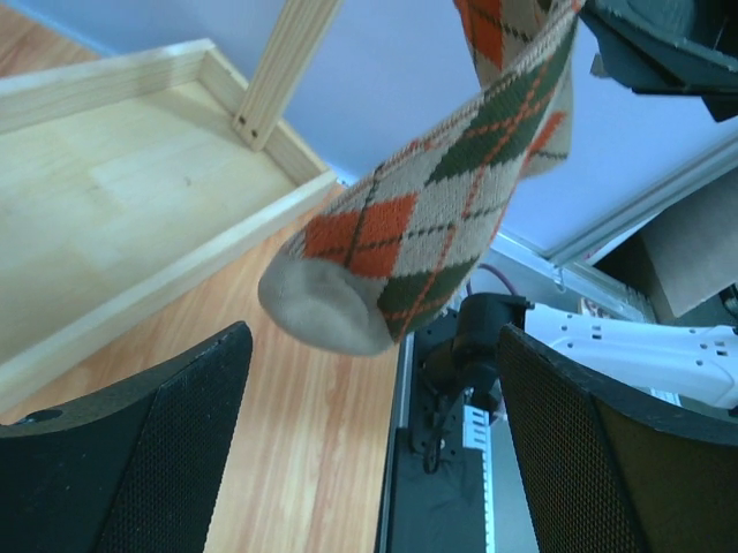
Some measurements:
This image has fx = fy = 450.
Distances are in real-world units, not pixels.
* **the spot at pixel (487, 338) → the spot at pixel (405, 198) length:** 13 inches
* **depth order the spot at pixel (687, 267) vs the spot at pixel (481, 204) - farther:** the spot at pixel (687, 267)
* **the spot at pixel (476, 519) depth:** 19 inches
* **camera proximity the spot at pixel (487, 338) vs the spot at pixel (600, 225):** the spot at pixel (487, 338)
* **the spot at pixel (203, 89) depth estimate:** 23 inches
